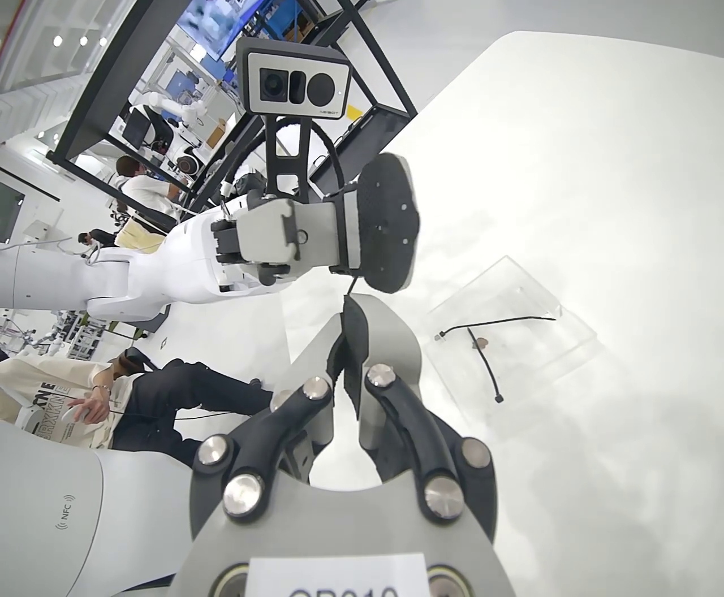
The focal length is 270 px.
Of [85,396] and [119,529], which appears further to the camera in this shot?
[85,396]

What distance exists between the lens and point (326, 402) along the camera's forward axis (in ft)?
0.260

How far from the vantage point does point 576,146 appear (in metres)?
0.273

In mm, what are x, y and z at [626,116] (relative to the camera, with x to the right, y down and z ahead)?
(277, -192, 249)

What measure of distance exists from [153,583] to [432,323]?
0.462 m

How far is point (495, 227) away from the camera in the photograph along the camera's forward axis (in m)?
0.294

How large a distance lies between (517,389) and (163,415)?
106.0cm

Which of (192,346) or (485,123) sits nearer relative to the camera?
(485,123)

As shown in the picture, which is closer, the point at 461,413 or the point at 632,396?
the point at 632,396

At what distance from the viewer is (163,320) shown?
286.6 centimetres

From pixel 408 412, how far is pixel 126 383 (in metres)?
1.202

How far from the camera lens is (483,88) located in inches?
16.03

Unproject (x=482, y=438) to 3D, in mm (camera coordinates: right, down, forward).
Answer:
(102, 113, 221)

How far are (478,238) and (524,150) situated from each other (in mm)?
131

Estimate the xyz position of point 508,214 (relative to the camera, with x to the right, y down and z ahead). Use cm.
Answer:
(16.5, -9.4, 29.1)

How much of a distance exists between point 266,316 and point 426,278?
1.480 m

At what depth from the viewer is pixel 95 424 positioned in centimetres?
82.4

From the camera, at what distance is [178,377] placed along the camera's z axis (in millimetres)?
857

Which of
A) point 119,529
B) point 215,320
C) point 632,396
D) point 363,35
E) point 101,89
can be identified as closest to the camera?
point 632,396

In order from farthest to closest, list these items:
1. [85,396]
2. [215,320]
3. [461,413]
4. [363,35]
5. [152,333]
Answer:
1. [152,333]
2. [215,320]
3. [85,396]
4. [363,35]
5. [461,413]

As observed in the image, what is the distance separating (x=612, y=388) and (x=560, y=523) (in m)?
0.097

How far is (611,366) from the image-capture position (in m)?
0.188

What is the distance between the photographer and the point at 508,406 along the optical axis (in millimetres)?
219
